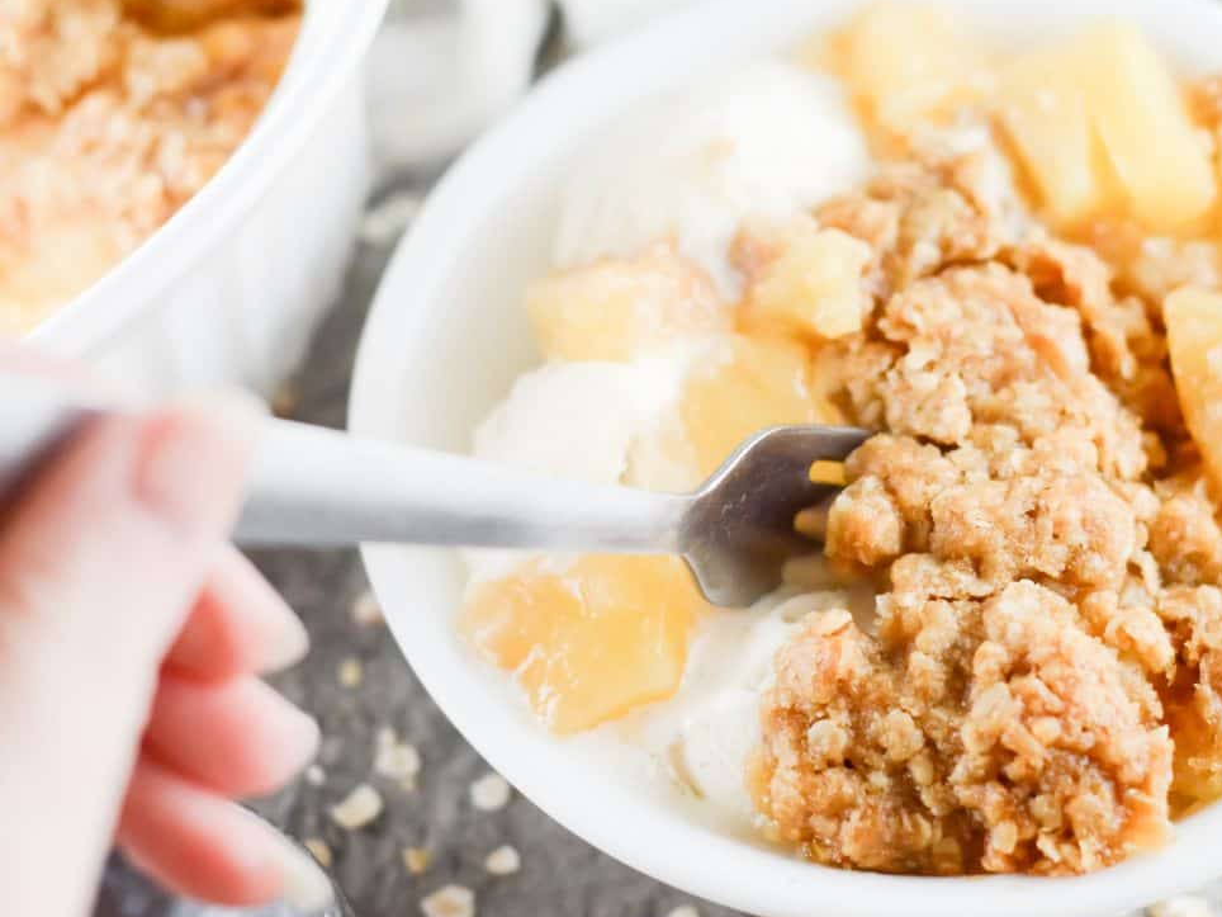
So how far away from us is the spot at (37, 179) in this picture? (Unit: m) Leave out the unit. 0.334
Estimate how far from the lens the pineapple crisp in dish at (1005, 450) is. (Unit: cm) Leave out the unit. 31.1
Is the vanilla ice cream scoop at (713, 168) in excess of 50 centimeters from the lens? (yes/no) no
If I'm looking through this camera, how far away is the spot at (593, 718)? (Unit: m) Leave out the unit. 0.306
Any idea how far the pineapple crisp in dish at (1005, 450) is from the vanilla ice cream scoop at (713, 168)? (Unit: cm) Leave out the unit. 6.0
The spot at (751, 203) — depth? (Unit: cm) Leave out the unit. 33.8
